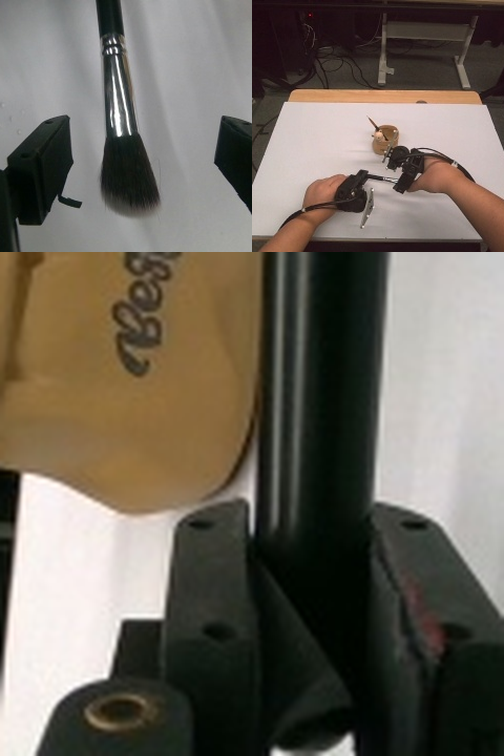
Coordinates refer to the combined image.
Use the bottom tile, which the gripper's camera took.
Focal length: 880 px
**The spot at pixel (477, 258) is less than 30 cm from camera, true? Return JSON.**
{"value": true}

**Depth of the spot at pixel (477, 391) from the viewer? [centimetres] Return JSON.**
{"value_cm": 14.0}

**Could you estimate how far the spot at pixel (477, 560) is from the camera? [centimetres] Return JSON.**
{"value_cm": 13.5}

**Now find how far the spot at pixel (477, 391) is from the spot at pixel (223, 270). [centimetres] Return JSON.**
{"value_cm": 7.8}

